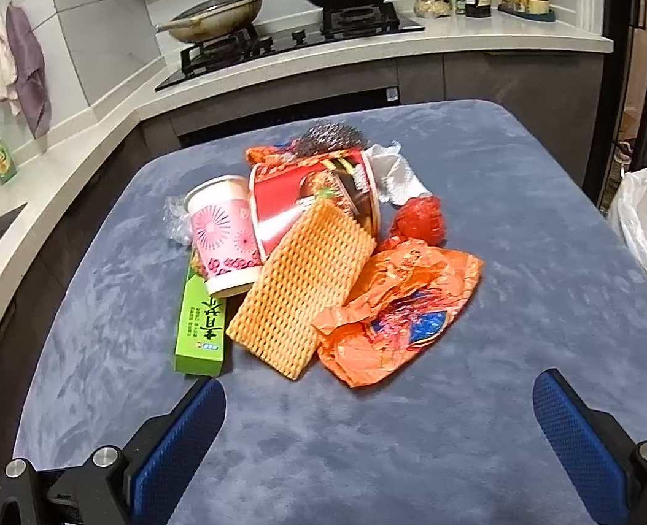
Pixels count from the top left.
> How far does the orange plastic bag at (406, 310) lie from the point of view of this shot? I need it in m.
~0.30 m
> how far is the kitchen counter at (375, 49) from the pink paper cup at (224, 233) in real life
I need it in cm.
~71 cm
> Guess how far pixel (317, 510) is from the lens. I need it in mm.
~208 mm
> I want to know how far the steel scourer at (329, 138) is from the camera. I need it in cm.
~37 cm
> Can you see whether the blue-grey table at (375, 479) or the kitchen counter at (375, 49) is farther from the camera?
the kitchen counter
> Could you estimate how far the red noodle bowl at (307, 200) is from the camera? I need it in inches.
~12 in
